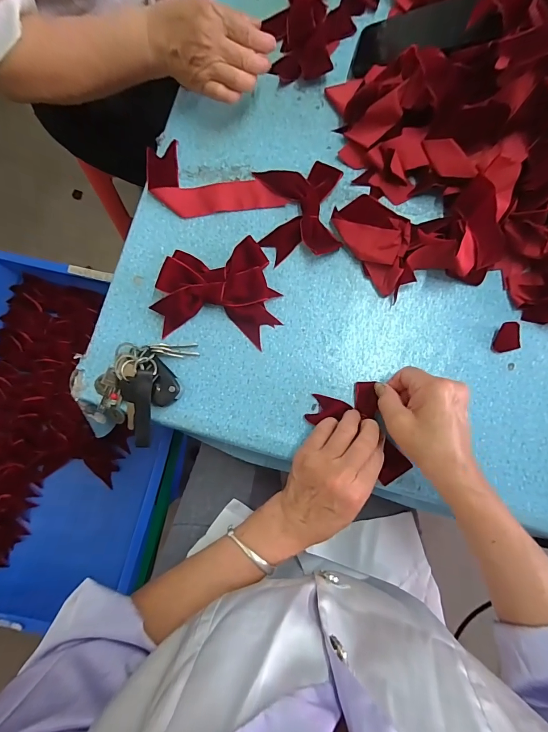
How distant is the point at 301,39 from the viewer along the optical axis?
43.5 centimetres

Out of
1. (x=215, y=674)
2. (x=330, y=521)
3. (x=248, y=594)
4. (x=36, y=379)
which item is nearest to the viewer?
(x=215, y=674)

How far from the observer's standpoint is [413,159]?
394mm

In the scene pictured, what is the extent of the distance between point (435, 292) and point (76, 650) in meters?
0.483

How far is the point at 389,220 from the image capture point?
38.8 cm

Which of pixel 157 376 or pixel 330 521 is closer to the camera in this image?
pixel 330 521

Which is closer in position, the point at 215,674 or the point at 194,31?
the point at 215,674

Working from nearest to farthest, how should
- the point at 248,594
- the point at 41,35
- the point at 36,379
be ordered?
1. the point at 248,594
2. the point at 41,35
3. the point at 36,379

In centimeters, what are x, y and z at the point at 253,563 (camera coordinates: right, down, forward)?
(-2.0, 19.2, 33.1)

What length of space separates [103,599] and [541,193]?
585mm

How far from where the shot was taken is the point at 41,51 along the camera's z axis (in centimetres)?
36.8

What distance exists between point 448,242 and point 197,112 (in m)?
0.353

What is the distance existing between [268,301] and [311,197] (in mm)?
133

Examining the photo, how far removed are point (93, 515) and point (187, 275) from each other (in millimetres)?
465

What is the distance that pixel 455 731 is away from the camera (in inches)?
7.75

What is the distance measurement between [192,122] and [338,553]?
1.948 feet

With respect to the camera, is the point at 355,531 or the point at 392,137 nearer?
the point at 392,137

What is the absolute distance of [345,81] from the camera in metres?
0.437

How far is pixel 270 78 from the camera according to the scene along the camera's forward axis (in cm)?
43.6

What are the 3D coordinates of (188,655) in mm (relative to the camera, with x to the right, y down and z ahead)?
(-55, 185, 218)

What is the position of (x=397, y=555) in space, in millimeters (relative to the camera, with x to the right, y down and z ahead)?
(158, 243, 437)

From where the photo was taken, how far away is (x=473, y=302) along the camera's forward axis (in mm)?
398

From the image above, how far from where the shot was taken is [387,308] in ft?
1.307
